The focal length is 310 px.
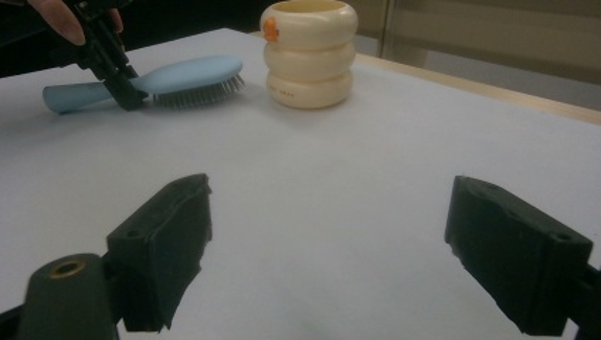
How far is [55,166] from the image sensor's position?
0.28m

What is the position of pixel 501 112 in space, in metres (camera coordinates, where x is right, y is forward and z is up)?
(0.225, 0.342, 0.064)

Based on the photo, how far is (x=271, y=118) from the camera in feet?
1.11

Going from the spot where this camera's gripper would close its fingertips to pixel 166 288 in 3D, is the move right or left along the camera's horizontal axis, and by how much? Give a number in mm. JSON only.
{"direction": "left", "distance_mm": 39}

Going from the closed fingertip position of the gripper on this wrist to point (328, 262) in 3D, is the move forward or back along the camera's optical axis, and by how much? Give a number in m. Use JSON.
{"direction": "forward", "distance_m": 0.080}

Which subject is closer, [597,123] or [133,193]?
[133,193]

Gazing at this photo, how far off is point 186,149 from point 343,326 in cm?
21.2

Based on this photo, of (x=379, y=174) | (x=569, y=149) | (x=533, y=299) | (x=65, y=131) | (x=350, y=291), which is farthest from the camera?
(x=65, y=131)

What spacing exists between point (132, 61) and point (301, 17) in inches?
13.18

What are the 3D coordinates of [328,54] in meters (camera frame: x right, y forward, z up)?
(0.029, 0.315, 0.118)

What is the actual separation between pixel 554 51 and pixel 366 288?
162.3 centimetres

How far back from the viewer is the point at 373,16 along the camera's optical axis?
1766mm

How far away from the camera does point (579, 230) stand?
207 millimetres

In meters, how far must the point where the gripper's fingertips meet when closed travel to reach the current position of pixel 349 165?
0.16

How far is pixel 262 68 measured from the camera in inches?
17.95

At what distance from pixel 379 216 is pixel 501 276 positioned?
146 millimetres

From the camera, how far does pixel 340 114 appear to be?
0.34 m

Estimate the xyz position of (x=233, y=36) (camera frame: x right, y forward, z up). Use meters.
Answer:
(-0.130, 0.596, 0.260)

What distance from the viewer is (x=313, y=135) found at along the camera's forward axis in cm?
30.9

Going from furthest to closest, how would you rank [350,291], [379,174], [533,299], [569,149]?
[569,149]
[379,174]
[350,291]
[533,299]

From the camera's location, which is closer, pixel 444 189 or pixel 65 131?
pixel 444 189

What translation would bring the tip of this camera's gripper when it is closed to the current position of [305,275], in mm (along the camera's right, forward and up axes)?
(-6, 73, -57)

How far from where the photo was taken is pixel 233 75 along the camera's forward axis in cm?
36.2

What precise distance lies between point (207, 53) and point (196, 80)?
0.647ft

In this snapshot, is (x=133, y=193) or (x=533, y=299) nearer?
(x=533, y=299)

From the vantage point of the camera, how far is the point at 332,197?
239 millimetres

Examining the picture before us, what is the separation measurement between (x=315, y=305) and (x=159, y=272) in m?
0.12
